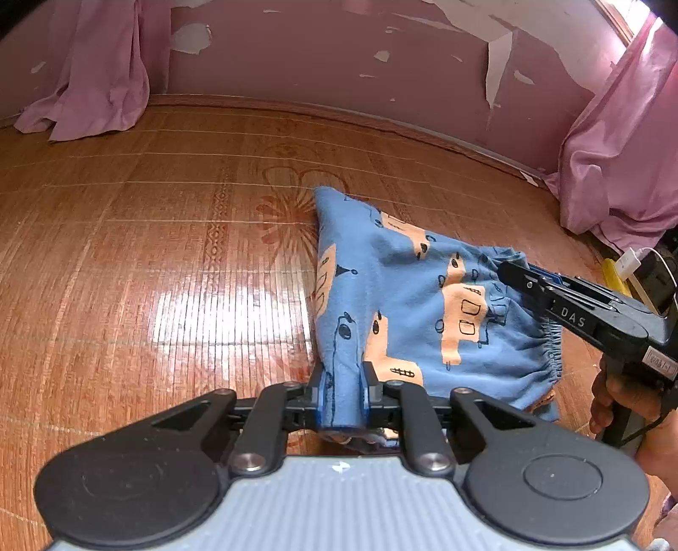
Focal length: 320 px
(1) What is the distance between the camera and the pants at x=403, y=305, in inches? Roughly is fine. Leave out the unit.
Solution: 8
(2) What is the depth separation between the point at x=544, y=288 and the point at x=112, y=89, the farther of the two, in inches? Roughly is fine. Leave out the unit.
Solution: 4
(3) Report the depth value at the woven mat at x=170, y=254. I need it in inches. Roughly is fine. Leave out the unit.
Solution: 8
